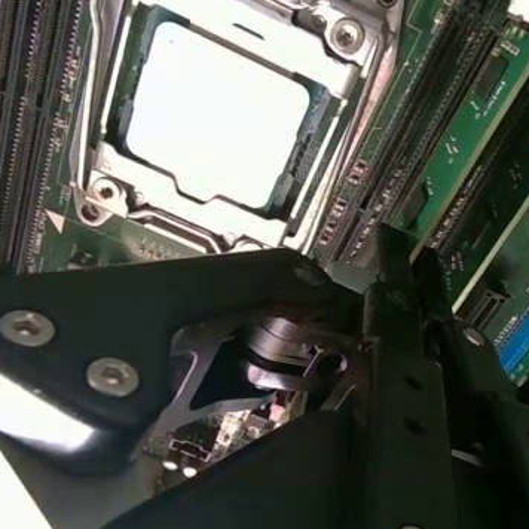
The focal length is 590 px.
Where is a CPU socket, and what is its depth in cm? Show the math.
Location: (235, 80)
Edges: (88, 78), (370, 121)
Apparent size = √((370 - 88)² + (121 - 78)²) = 285 px
Real size ≈ 7.8 cm
Depth = focal length × real size / apparent size = 590 × 7.8 / 285 = 16.1 cm
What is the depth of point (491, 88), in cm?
14.9
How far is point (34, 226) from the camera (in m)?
0.188
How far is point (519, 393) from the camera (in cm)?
12.0
